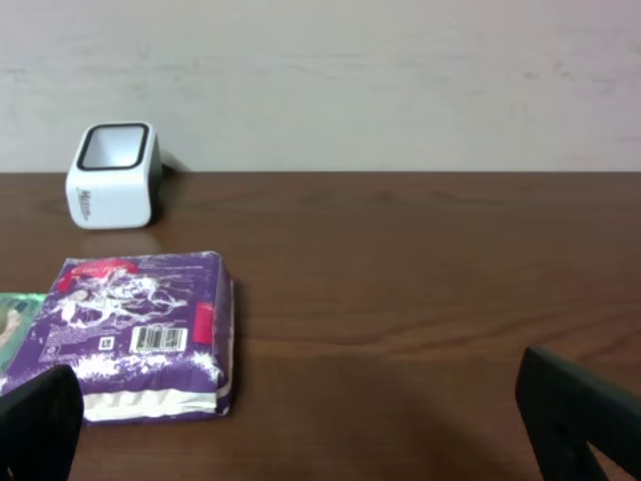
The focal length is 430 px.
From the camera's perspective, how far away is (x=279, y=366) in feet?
1.010

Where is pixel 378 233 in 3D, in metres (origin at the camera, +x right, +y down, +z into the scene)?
(0.061, -0.008, 0.469)

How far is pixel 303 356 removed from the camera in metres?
0.317

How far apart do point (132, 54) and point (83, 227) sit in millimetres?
230

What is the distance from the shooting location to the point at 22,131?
0.568 m

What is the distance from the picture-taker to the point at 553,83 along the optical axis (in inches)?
21.96

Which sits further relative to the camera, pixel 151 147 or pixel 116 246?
pixel 151 147

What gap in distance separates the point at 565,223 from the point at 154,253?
17.43 inches

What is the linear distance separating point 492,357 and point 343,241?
0.186m

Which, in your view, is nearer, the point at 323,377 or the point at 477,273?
the point at 323,377

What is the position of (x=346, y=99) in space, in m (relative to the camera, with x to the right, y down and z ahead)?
(0.033, -0.181, 0.560)

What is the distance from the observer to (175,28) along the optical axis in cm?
50.8

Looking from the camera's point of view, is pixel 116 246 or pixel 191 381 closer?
pixel 191 381

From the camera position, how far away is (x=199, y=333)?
0.257 meters

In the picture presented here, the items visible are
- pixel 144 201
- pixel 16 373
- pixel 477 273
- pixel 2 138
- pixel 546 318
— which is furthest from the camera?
pixel 2 138

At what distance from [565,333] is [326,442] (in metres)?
0.209

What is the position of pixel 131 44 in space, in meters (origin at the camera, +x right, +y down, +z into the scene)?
(-0.233, -0.242, 0.516)

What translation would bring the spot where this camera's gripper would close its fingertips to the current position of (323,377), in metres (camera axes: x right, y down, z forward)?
(0.009, 0.060, 0.206)

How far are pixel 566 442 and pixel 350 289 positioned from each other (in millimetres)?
301

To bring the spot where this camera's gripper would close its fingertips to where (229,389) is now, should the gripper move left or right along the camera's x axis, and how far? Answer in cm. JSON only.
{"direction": "left", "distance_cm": 4.9}

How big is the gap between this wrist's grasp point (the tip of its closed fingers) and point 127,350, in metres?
0.181

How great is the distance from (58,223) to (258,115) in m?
0.278

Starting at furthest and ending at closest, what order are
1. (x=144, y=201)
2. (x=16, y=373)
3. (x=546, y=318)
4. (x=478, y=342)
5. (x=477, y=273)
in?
(x=144, y=201) → (x=477, y=273) → (x=546, y=318) → (x=478, y=342) → (x=16, y=373)

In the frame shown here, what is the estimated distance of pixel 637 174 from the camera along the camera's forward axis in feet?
2.022

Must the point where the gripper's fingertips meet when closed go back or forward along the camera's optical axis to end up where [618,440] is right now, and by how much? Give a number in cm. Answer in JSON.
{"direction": "back", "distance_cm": 2.4}

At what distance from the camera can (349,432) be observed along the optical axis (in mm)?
265

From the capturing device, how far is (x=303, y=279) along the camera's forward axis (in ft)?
1.298
